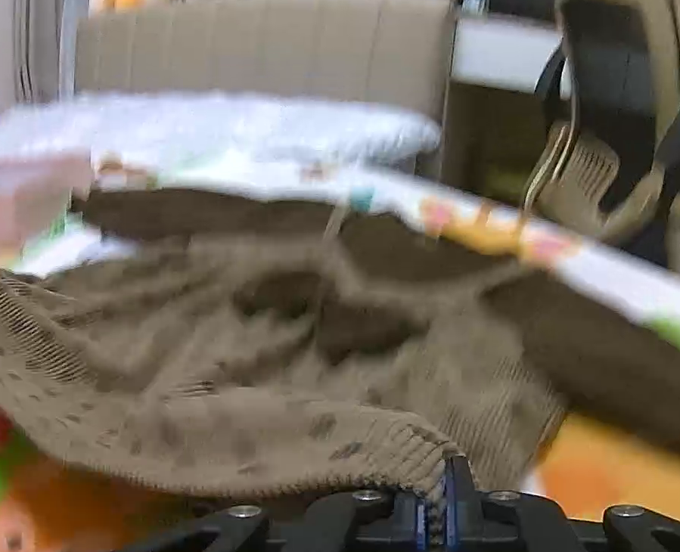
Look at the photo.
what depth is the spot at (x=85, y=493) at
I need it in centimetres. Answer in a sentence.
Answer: The camera is separated from the spot at (x=85, y=493) by 25.7 cm.
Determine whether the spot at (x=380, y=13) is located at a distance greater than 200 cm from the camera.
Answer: no
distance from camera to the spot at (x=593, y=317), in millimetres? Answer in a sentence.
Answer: The spot at (x=593, y=317) appears at a camera distance of 378 mm.
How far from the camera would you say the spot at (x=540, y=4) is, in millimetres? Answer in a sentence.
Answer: From the lens, the spot at (x=540, y=4) is about 1487 mm away.
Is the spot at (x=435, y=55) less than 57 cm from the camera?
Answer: no
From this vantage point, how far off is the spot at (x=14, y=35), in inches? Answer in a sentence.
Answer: Seen from the camera, the spot at (x=14, y=35) lies at a depth of 90.0 in.
